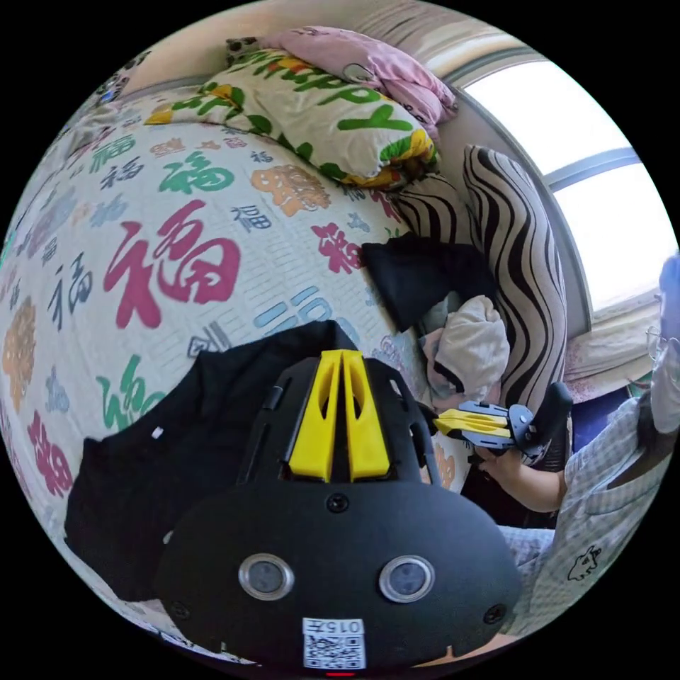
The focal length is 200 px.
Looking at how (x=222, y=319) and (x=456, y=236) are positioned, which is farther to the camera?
(x=456, y=236)

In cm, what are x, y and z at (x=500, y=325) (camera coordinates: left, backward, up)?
(-33.1, -34.7, 4.5)

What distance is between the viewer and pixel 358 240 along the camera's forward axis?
41.7cm

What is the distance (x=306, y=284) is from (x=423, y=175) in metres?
0.65

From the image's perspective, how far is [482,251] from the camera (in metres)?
0.45

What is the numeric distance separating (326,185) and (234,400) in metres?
0.53

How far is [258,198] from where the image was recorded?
29.6 centimetres

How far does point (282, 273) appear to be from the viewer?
0.29 metres

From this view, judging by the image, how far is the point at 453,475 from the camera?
1.374 feet

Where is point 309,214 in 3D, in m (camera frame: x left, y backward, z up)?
(0.074, -0.356, 0.273)

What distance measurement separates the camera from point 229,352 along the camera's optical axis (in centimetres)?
21.7

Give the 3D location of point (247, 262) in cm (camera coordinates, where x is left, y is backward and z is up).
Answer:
(14.5, -26.1, 12.5)

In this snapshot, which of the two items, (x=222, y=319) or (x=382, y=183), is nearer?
(x=222, y=319)

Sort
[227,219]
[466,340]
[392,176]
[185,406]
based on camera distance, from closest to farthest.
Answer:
[185,406] < [227,219] < [466,340] < [392,176]

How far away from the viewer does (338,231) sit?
0.39 metres

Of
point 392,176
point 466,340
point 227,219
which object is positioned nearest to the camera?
point 227,219

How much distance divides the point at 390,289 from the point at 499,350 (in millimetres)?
268

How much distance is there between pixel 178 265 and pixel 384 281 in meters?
0.36

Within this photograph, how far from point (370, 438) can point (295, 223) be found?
385 mm

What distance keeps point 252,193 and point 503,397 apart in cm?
75.6

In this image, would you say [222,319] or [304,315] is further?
[304,315]

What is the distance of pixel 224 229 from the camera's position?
0.819 feet

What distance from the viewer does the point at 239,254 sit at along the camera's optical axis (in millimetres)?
256
